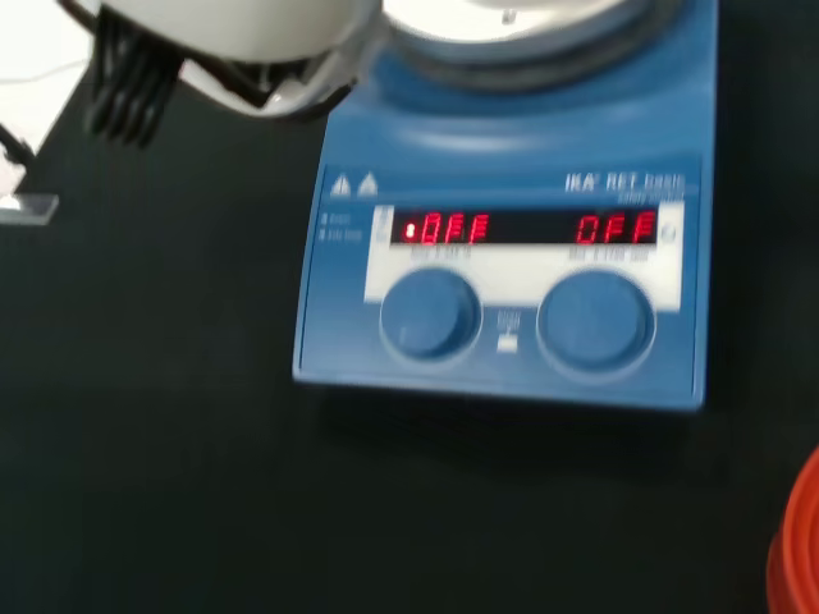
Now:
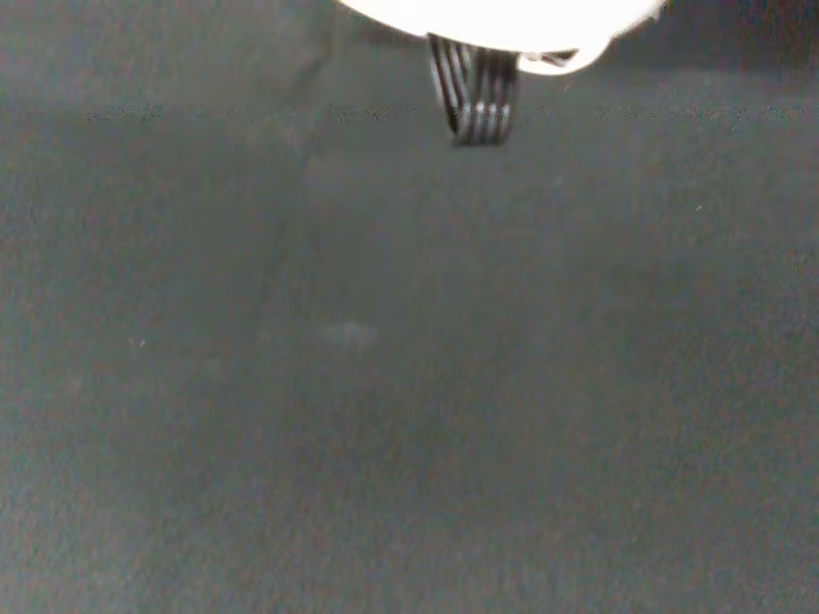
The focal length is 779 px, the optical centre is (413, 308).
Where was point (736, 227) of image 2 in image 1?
out of view
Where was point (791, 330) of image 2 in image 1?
out of view
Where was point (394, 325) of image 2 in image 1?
out of view
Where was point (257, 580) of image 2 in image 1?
out of view
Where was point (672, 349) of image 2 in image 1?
out of view
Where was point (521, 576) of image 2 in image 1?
out of view
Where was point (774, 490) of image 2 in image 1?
out of view
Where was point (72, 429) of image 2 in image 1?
out of view
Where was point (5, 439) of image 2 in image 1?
out of view
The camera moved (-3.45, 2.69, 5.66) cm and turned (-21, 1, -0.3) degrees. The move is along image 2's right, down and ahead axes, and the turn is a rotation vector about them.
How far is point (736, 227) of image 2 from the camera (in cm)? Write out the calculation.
In image 1: out of view, so can't triangulate
Depth by eye ≈ 22.9 cm
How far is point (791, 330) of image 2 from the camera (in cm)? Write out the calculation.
In image 1: out of view, so can't triangulate
Depth by eye ≈ 22.0 cm
